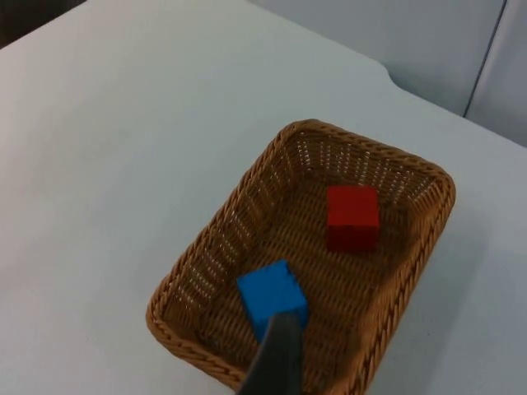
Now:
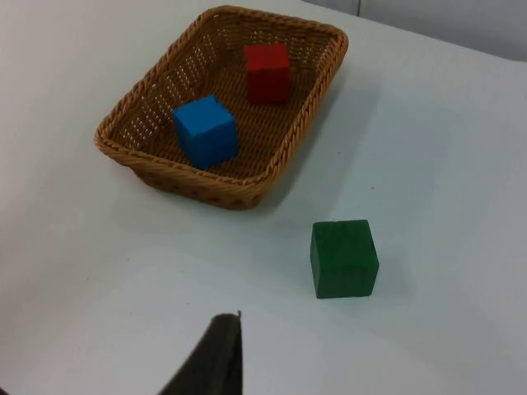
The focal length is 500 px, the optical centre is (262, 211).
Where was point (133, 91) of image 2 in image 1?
[196, 246]
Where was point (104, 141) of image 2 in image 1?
[157, 323]
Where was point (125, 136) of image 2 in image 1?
[182, 298]
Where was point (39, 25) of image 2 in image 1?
[106, 99]
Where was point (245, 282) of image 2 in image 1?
out of view
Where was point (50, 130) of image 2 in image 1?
[105, 255]
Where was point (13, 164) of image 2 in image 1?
[62, 301]
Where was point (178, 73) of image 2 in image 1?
[248, 209]
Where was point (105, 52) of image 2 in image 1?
[173, 146]
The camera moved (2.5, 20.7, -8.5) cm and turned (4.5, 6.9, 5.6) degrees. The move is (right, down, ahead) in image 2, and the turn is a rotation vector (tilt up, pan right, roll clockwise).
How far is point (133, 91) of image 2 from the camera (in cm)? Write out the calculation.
Same point in image 1: (196, 246)
Lens distortion: small
Corrected for the turn = (196, 246) rotated by (-4.5, -6.9, -5.6) degrees = (138, 297)
Shift in y = 297 - 91 = 206 px
Pixels from centre = 297 - 211 = 86 px
Depth = (focal length * move down - pixels from centre * move ahead) / shift = (500 * 20.7 - 86 * (-8.5)) / 206 = (10350 - (-731)) / 206 = 11081 / 206 = 53.8 cm
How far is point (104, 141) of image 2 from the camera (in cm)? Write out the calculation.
Same point in image 1: (157, 323)
Lens distortion: small
Corrected for the turn = (157, 323) rotated by (-4.5, -6.9, -5.6) degrees = (103, 383)
Shift in y = 383 - 141 = 242 px
Pixels from centre = 383 - 211 = 172 px
Depth = (focal length * move down - pixels from centre * move ahead) / shift = (500 * 20.7 - 172 * (-8.5)) / 242 = (10350 - (-1462)) / 242 = 11812 / 242 = 48.8 cm
